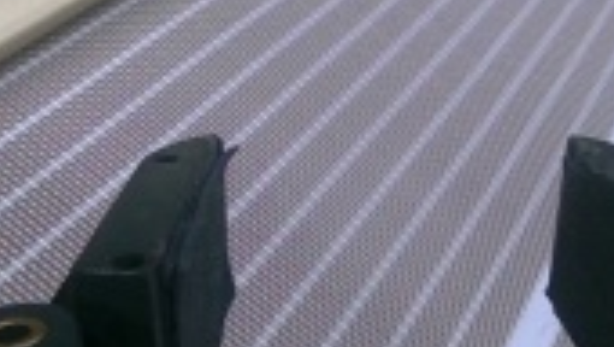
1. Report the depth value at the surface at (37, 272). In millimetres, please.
Maybe 169 millimetres.
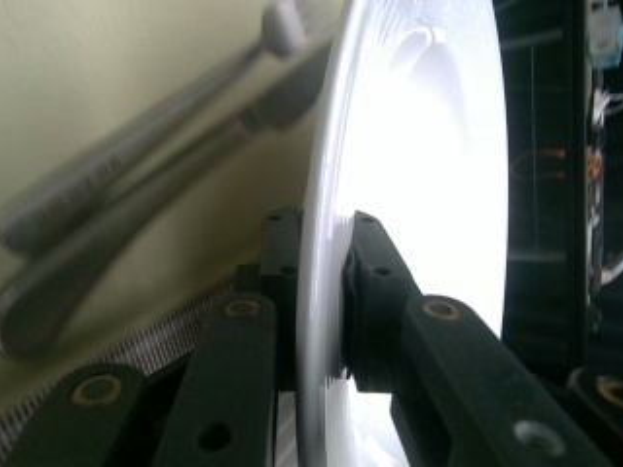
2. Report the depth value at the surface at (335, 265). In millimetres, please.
Maybe 79 millimetres.
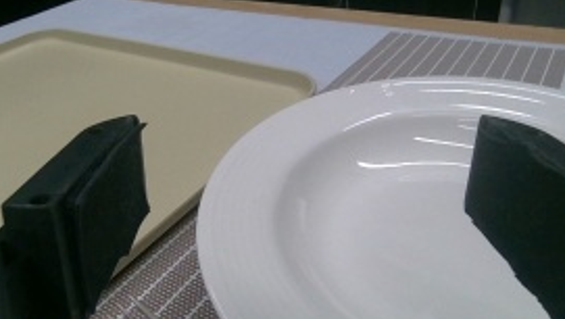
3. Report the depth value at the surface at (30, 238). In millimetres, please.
Maybe 66 millimetres.
